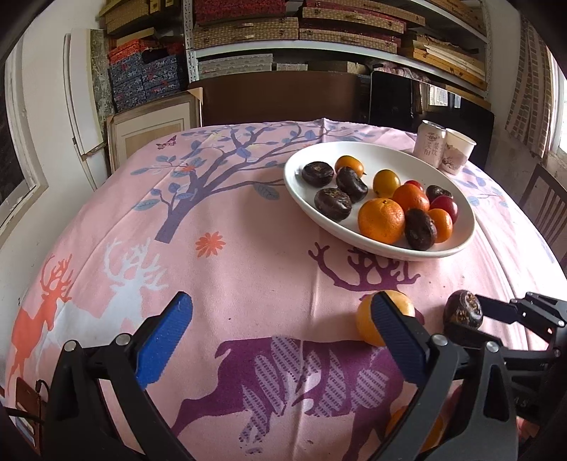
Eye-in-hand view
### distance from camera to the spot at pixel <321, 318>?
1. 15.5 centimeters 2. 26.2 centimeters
1

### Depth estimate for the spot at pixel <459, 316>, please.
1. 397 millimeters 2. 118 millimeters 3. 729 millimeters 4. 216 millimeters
2

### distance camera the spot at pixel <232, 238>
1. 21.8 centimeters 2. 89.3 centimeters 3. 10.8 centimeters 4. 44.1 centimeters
1

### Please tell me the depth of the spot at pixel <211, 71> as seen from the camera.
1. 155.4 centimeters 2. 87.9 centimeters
2

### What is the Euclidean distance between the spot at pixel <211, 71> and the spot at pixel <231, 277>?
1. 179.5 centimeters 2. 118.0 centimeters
2

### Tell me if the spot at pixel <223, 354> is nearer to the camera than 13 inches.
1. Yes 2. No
1

